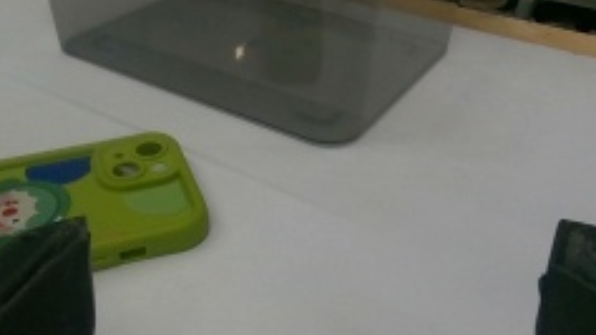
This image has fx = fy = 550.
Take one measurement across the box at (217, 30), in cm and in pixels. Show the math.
Real size ≈ 24.9 cm
Edges: (56, 30), (448, 30)
Apparent size = 448 − 56 = 392 px
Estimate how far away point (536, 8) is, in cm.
147.9
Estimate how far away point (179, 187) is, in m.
0.241
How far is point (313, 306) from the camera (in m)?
0.206
